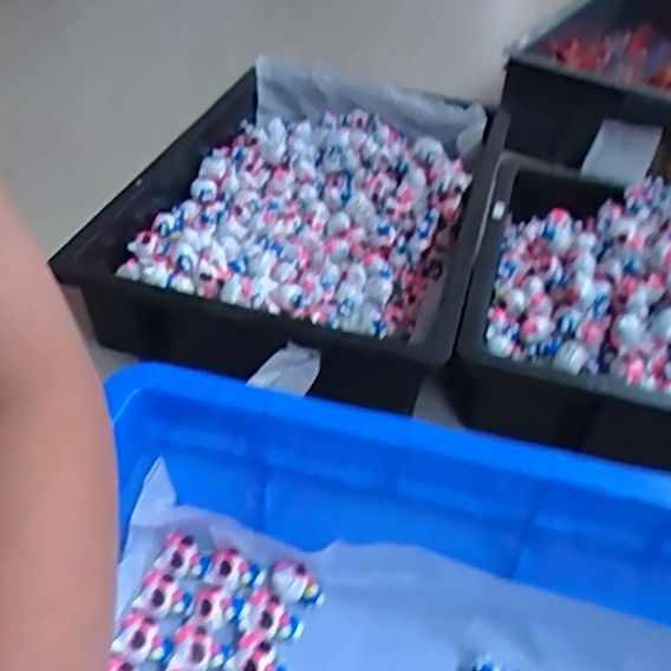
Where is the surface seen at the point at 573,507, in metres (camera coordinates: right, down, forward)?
(0.121, 0.088, 0.362)

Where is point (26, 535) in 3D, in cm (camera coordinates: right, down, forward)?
(-9.9, 6.4, 22.7)

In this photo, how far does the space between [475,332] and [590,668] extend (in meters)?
0.234

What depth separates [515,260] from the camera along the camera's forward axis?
2.030 feet

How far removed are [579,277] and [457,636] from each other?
0.918 ft

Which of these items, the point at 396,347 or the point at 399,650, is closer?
the point at 399,650

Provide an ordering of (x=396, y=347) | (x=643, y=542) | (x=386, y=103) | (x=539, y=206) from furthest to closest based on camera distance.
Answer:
(x=386, y=103)
(x=539, y=206)
(x=396, y=347)
(x=643, y=542)

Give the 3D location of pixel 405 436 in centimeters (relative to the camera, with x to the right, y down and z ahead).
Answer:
(3.6, 5.1, 35.9)

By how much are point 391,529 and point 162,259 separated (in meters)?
0.314

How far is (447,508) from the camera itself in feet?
1.264

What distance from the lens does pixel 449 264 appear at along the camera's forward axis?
630 mm

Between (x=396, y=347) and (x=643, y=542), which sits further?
(x=396, y=347)

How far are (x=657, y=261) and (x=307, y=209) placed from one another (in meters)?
0.345

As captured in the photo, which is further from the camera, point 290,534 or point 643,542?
point 290,534

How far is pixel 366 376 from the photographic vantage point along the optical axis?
1.692 feet

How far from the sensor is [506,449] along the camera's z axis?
35.8cm

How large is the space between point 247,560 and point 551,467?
0.200 m

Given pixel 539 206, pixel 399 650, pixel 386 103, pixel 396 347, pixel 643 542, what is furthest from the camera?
pixel 386 103

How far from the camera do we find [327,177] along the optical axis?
79.1cm

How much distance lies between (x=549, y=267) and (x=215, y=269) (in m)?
0.278

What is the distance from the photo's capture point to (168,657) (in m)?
0.405

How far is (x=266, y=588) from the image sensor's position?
43.0 centimetres

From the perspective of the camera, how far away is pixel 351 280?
65.9 centimetres
